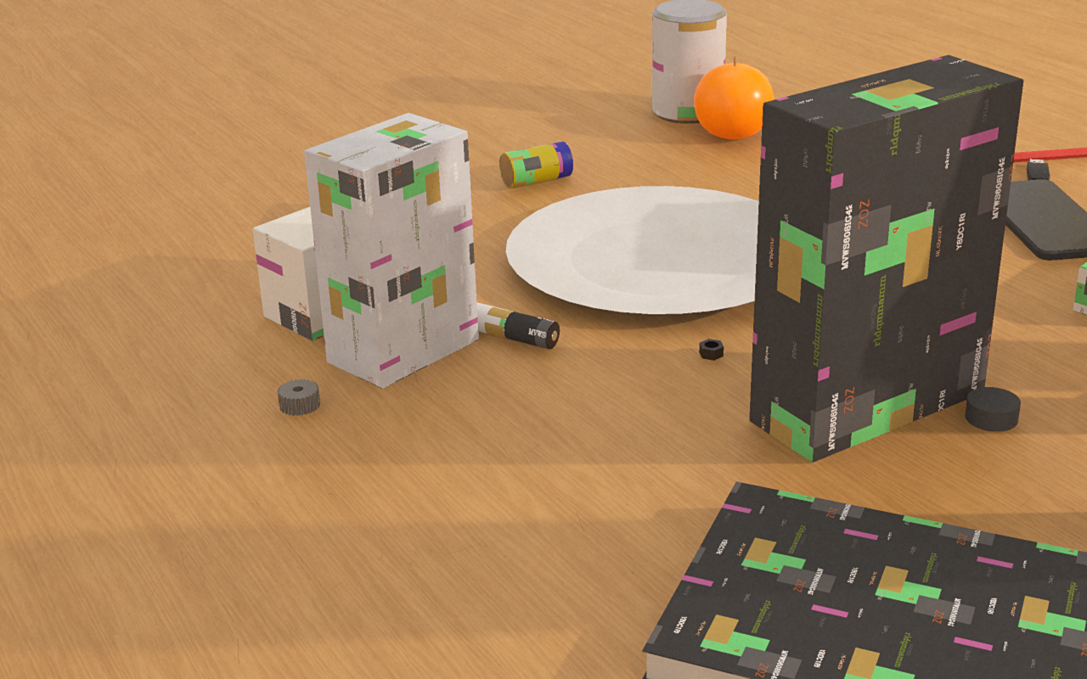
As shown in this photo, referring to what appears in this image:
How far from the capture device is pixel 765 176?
3.042 feet

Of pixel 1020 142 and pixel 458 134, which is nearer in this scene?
pixel 458 134

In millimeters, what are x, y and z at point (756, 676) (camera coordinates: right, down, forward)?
(107, 170, 759)

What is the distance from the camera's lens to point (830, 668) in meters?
0.764

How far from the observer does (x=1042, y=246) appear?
122.9 centimetres

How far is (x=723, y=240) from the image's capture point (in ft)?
4.156

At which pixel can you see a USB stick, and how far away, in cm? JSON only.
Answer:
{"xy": [1038, 170], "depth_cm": 137.5}

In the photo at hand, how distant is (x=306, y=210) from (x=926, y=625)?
0.589m

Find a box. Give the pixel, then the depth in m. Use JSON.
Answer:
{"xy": [879, 249], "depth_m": 0.923}

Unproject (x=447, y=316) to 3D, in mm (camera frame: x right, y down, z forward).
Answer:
(-69, -17, 1095)

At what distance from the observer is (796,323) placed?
3.087 feet

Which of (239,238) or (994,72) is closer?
(994,72)

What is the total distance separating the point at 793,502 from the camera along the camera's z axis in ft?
2.934

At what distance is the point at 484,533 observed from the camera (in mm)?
910

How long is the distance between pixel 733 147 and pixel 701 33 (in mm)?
119

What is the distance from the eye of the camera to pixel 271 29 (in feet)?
6.139

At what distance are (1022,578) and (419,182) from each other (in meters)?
0.469

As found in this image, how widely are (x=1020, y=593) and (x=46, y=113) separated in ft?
3.895
